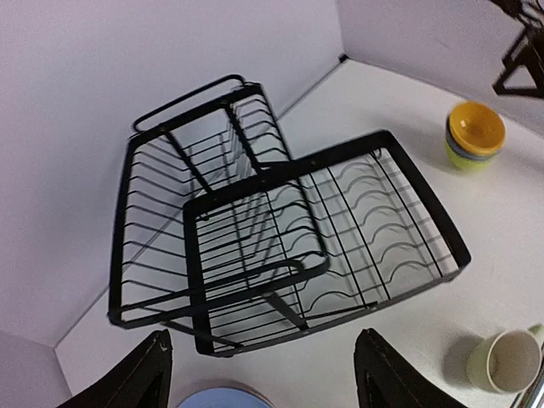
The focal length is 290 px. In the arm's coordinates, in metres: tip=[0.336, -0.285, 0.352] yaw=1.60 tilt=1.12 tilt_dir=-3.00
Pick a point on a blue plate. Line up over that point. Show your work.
Blue plate: pixel (214, 397)
Going straight down, the gripper lands at: (318, 379)
Offset right in the picture ≈ -0.151 m
Offset up in the picture ≈ -0.028 m
Picture right, in the arm's axes = (cos(yaw), sin(yaw)) = (cos(1.60), sin(1.60)) = (-0.029, 1.000)
Picture up, in the arm's axes = (-sin(yaw), cos(yaw)) = (-1.000, -0.029)
Move = offset right × picture right + offset up × picture up = -0.151 × (-0.029, 1.000) + (-0.028) × (-1.000, -0.029) = (0.032, -0.150) m
Goal = tip + move = (0.336, -0.285) + (0.032, -0.150) = (0.368, -0.435) m
Distance to move = √(0.032² + (-0.150)²) = 0.153 m
Lined up to begin with (within 0.02 m)? 0.153 ≥ 0.02, so no
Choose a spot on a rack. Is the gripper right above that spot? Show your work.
Rack: pixel (250, 248)
Going straight down, the gripper lands at: (318, 379)
Offset right in the picture ≈ -0.101 m
Offset up in the picture ≈ 0.224 m
Picture right, in the arm's axes = (cos(yaw), sin(yaw)) = (cos(1.60), sin(1.60)) = (-0.029, 1.000)
Picture up, in the arm's axes = (-sin(yaw), cos(yaw)) = (-1.000, -0.029)
Move = offset right × picture right + offset up × picture up = -0.101 × (-0.029, 1.000) + 0.224 × (-1.000, -0.029) = (-0.221, -0.107) m
Goal = tip + move = (0.336, -0.285) + (-0.221, -0.107) = (0.115, -0.392) m
Distance to move = √((-0.221)² + (-0.107)²) = 0.246 m
Lined up (within 0.02 m)? 0.246 ≥ 0.02, so no
